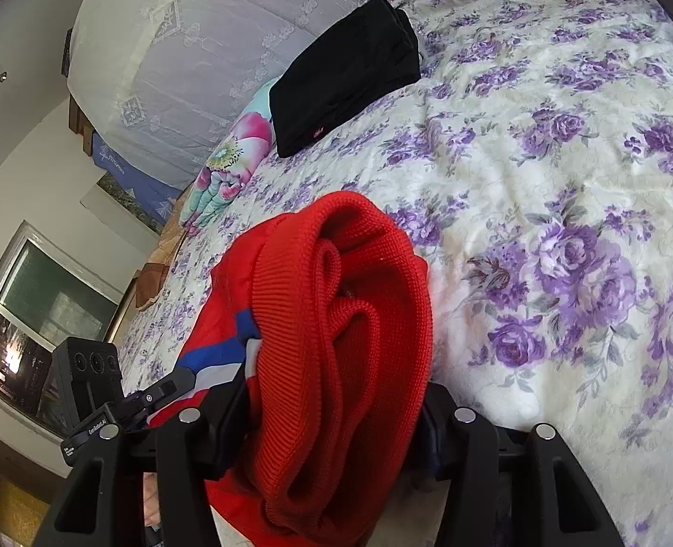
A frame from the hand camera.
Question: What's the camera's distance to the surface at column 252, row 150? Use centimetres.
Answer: 57.7 cm

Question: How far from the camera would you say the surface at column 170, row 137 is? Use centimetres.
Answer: 96.6 cm

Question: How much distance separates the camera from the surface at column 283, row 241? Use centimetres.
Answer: 7.5 cm

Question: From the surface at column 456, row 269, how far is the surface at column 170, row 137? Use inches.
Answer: 49.6 in

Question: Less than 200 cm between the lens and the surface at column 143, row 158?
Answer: Yep

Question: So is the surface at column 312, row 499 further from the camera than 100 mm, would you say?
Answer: Nope

